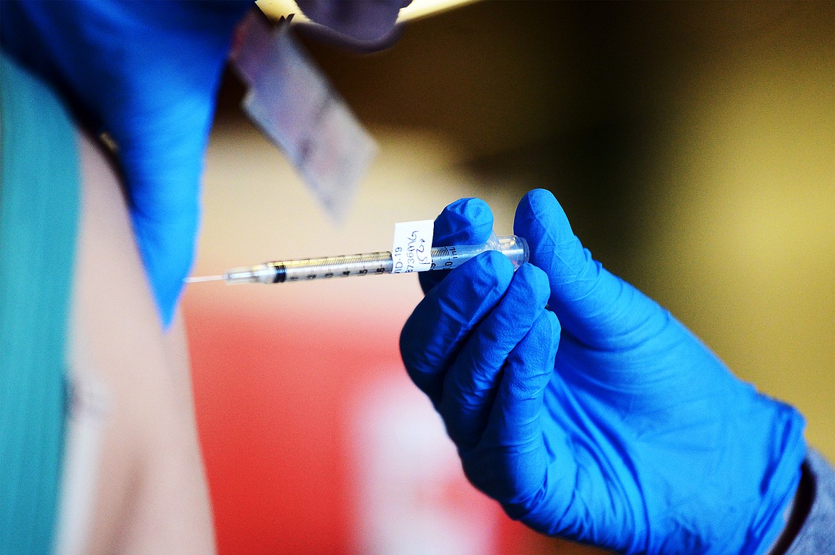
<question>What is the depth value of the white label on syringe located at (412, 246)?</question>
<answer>0.188 metres from the camera.</answer>
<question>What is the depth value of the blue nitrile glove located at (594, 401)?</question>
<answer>0.258 metres from the camera.</answer>
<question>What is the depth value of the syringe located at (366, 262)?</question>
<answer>0.189 metres from the camera.</answer>
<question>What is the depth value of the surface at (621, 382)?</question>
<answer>0.244 metres from the camera.</answer>
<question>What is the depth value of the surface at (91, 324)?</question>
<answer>0.148 metres from the camera.</answer>
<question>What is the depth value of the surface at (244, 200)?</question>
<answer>0.295 metres from the camera.</answer>
